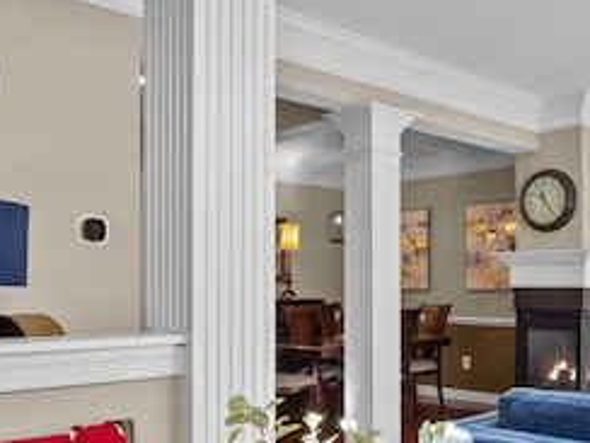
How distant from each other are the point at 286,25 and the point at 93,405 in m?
2.70

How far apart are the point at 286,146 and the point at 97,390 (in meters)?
5.25

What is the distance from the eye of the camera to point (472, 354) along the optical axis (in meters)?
7.23

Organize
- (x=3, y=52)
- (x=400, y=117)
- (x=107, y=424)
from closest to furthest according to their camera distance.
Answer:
(x=107, y=424) → (x=3, y=52) → (x=400, y=117)

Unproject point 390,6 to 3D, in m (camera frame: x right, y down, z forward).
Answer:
(0.50, -1.08, 3.76)

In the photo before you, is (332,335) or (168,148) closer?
(168,148)

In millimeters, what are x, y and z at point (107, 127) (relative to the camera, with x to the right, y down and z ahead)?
(-776, -385, 3212)

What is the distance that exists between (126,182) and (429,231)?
16.8ft

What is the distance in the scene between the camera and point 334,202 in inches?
330

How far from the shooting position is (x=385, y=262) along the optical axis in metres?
4.54

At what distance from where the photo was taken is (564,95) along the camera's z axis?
5.29 metres

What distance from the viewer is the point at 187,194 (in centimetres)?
177

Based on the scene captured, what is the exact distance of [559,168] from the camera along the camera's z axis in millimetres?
5356

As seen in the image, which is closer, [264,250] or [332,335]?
[264,250]

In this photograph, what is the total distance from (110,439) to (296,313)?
14.7ft

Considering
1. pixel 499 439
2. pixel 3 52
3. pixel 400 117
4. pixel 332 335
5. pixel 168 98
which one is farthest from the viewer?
pixel 332 335

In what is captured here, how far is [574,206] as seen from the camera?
17.1ft

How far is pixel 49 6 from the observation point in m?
3.12

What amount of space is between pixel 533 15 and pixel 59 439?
325 centimetres

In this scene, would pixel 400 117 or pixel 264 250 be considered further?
pixel 400 117

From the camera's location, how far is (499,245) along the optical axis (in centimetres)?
711

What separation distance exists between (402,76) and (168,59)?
9.54ft

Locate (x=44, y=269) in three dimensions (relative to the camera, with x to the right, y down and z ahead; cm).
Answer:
(-97, 20, 297)
